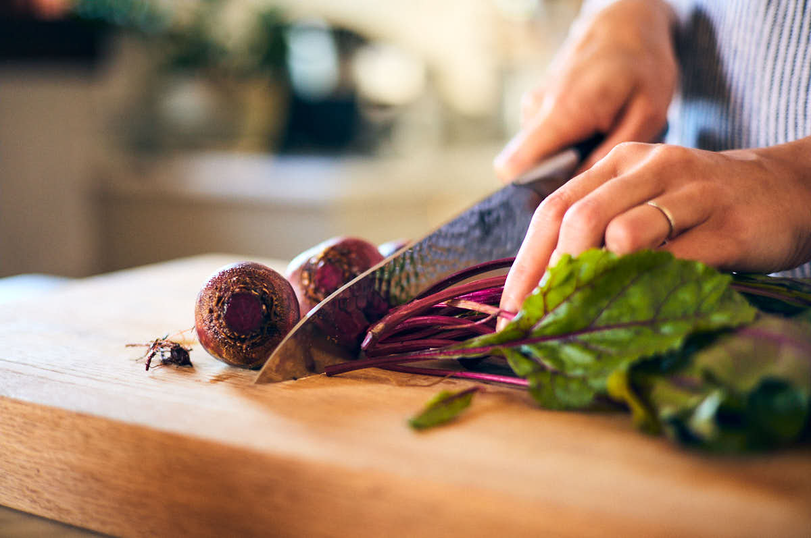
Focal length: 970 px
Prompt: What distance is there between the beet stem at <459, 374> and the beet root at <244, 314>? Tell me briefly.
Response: About 0.105 m, straight-line.

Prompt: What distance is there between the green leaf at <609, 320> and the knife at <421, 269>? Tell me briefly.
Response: About 0.129 m, straight-line.

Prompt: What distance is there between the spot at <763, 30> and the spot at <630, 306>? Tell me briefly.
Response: About 0.273 m, straight-line.

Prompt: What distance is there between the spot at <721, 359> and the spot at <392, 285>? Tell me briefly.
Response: About 0.180 m, straight-line.

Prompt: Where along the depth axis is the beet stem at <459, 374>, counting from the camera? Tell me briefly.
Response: 0.450 m from the camera.

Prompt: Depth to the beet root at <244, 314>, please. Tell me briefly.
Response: Somewhere near 0.460 m.

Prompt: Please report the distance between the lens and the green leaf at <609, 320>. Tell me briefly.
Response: 0.396 m.

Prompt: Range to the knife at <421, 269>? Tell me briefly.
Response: Somewhere near 0.500 m.

